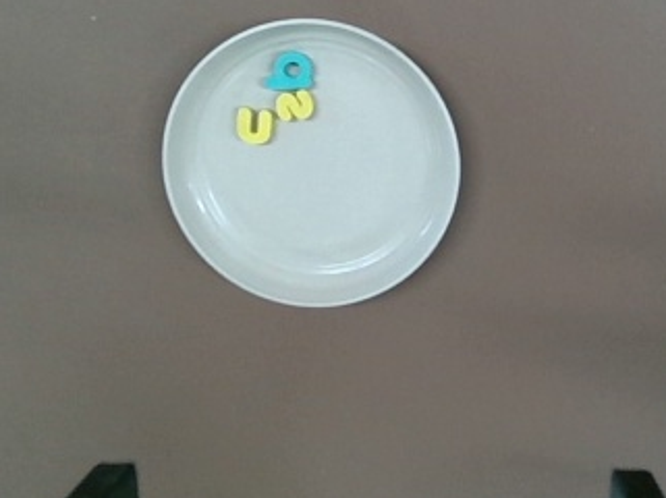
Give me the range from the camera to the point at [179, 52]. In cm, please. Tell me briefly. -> Estimated at 55.3 centimetres.
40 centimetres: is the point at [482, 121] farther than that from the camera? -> Yes.
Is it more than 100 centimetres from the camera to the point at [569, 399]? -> No.
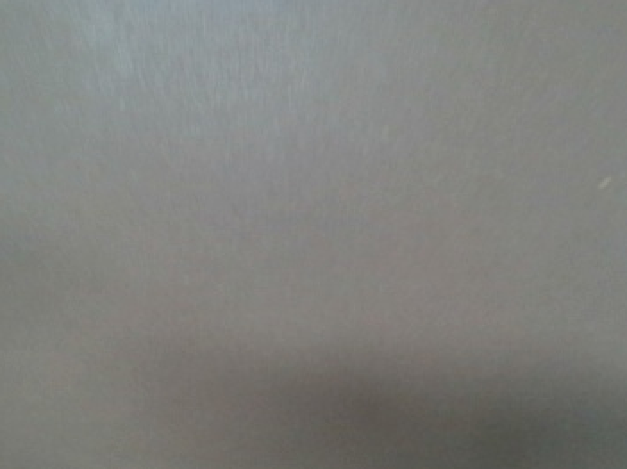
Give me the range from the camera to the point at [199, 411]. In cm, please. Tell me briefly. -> Estimated at 16.6 centimetres.
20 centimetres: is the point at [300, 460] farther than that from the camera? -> No.
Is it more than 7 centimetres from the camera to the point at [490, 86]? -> Yes.
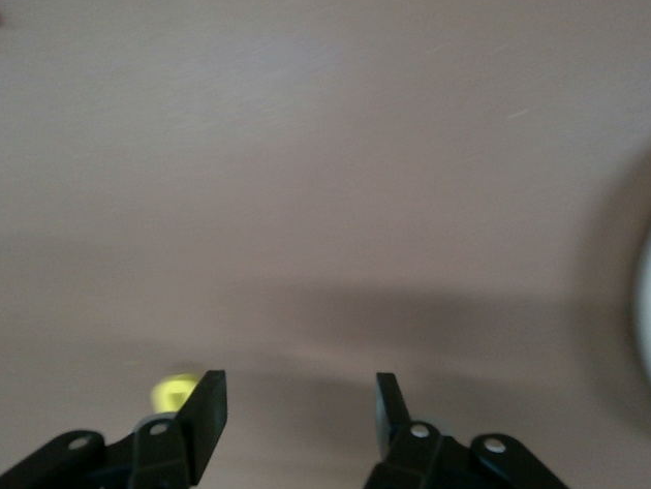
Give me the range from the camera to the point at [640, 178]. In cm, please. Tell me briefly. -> Estimated at 20.3 centimetres.
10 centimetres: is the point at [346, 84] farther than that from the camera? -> Yes.
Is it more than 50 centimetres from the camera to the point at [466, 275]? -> No.
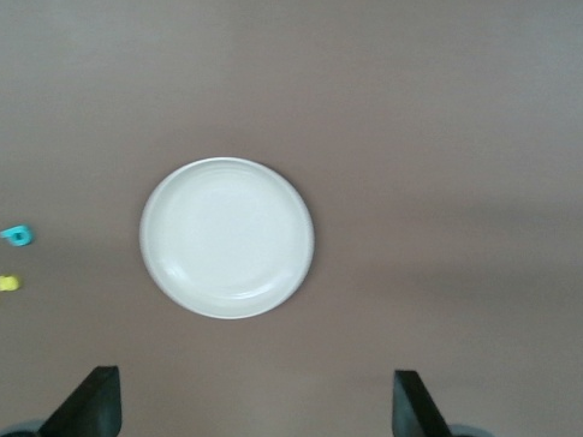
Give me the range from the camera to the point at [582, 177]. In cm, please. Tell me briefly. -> Estimated at 53.3 centimetres.
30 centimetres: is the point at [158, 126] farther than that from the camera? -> Yes.
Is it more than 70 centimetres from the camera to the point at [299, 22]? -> No.
